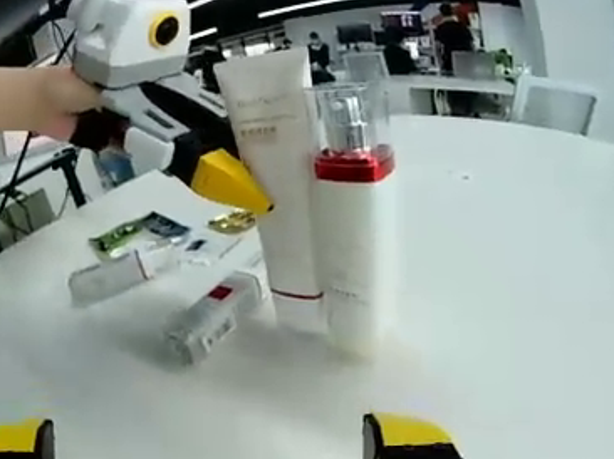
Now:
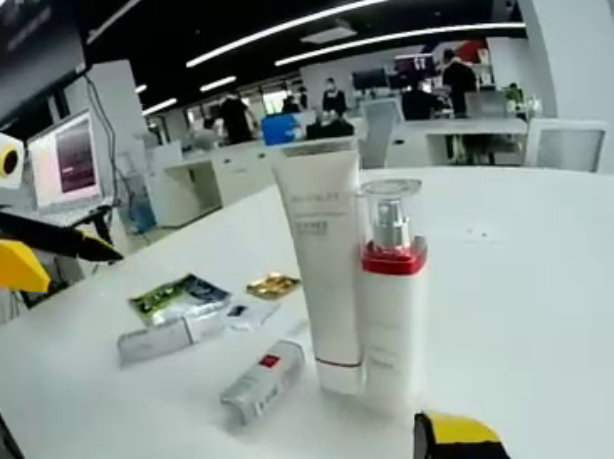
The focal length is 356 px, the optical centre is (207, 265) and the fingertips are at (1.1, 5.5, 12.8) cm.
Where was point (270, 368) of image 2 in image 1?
[221, 300]
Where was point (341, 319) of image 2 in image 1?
[296, 241]
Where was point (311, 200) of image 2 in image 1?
[258, 103]
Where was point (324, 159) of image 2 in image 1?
[272, 58]
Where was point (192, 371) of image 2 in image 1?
[142, 307]
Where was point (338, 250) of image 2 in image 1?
[289, 158]
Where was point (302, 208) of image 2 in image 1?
[248, 113]
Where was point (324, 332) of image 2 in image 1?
[278, 258]
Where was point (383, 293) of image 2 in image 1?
[341, 206]
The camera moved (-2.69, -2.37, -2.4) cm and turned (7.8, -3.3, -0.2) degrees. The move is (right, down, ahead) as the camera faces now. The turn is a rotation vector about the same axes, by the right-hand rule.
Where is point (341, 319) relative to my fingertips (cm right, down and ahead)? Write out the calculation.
Same point in image 1: (296, 241)
Lens distortion: too large to triangulate
Depth: about 23.7 cm
Right of the camera: about 9.4 cm
Down from the camera: about 3.8 cm
From the fingertips = (right, down, depth) - fingertips = (9.4, 3.8, 23.7) - (1.1, 5.5, 12.8) = (8.3, -1.7, 10.9) cm
Would closing now pinch that exact spot? no
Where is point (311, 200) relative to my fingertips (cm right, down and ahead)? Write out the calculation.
Same point in image 1: (258, 103)
Lens distortion: too large to triangulate
Depth: about 21.9 cm
Right of the camera: about 6.6 cm
Down from the camera: about -4.2 cm
From the fingertips = (right, down, depth) - fingertips = (6.6, -4.2, 21.9) - (1.1, 5.5, 12.8) = (5.5, -9.7, 9.1) cm
Would closing now pinch that exact spot? no
